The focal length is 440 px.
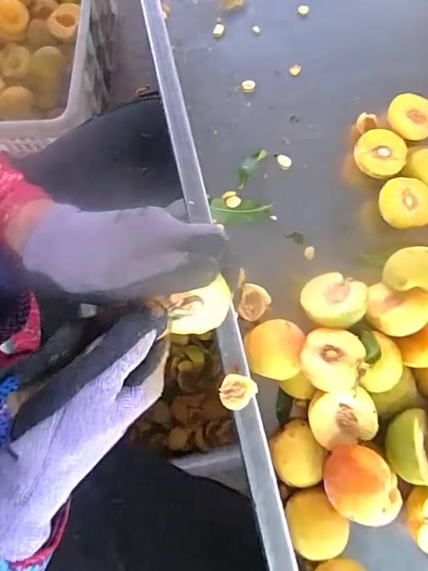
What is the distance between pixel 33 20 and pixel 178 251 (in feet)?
2.333

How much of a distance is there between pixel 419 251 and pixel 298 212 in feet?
0.414

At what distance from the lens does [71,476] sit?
0.915ft

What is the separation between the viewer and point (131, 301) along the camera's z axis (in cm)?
28.6

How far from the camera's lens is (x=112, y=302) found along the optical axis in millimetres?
290

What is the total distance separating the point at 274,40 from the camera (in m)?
0.512

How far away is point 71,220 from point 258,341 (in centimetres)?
21.9

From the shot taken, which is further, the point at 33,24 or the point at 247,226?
the point at 33,24

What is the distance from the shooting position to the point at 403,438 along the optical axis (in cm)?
41.8

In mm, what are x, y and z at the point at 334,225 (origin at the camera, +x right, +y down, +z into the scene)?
(133, -73, 485)

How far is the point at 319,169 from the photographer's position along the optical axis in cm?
49.1

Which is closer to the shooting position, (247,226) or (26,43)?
(247,226)

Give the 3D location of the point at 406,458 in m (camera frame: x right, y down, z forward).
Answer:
(0.163, 0.141, 0.412)

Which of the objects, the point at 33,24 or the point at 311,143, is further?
the point at 33,24

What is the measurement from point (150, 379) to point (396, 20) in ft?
1.770

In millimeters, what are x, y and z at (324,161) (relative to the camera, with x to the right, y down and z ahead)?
(128, -149, 493)

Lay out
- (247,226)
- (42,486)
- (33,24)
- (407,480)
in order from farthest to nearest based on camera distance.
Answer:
(33,24), (247,226), (407,480), (42,486)

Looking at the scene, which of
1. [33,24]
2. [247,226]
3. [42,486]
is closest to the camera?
[42,486]

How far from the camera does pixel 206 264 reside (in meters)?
0.280

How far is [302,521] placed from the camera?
417 millimetres

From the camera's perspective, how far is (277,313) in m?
0.453

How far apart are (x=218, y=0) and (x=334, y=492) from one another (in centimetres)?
55.8

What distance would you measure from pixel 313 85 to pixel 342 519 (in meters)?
0.449
